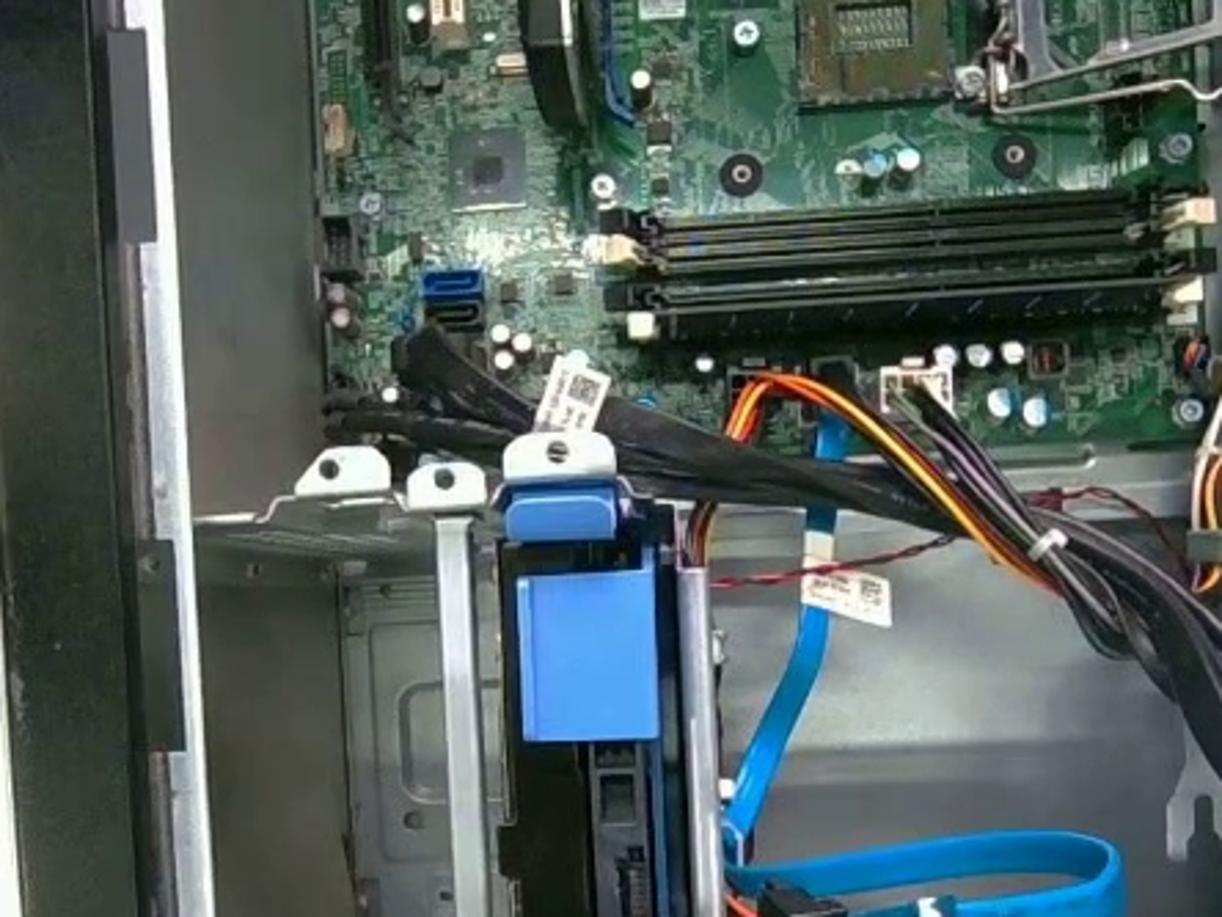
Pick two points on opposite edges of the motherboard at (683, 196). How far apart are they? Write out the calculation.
Actual span ~ 23.9 cm
Opposite edges: (323, 196), (1201, 196)
Apparent span = 1201 - 323 = 878 px
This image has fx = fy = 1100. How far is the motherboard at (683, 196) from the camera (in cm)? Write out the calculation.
Depth = focal length * actual span / apparent span = 1100 * 23.9 / 878 = 29.9 cm
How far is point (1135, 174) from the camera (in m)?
0.298
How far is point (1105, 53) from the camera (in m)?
0.287
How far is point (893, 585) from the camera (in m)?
0.323
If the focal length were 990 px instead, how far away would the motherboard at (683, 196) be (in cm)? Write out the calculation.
Depth = focal length * actual span / apparent span = 990 * 23.9 / 878 = 26.9 cm
